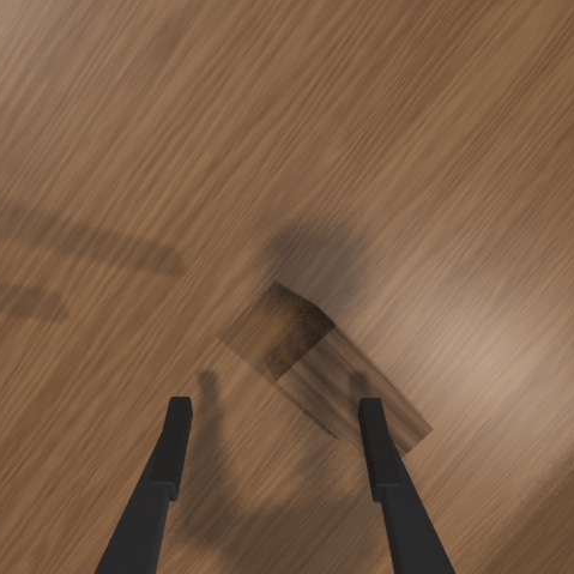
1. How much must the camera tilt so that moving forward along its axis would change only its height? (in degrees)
27
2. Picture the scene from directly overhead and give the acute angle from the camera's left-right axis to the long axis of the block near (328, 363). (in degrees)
50
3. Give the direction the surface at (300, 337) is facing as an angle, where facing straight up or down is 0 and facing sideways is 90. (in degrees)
90
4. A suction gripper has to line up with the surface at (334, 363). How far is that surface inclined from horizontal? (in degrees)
0
